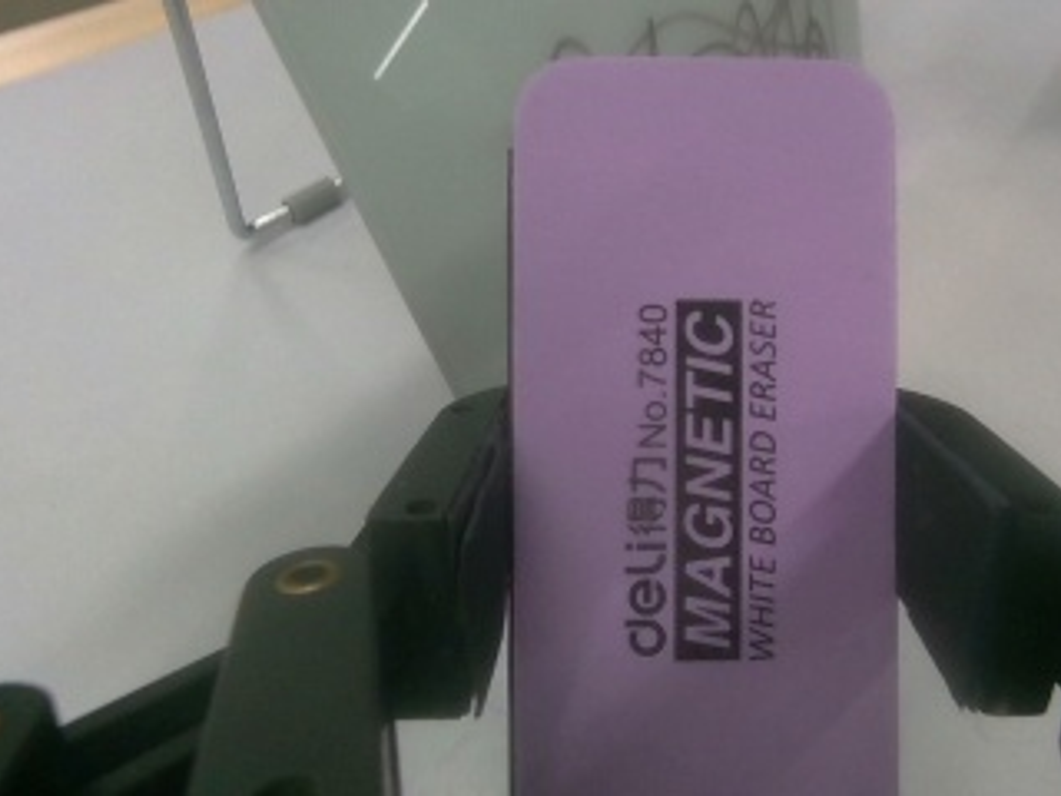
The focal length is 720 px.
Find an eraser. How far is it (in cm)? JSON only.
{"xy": [701, 363], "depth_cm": 8.0}
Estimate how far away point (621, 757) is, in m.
0.078
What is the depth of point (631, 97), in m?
0.081
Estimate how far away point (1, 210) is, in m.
0.256
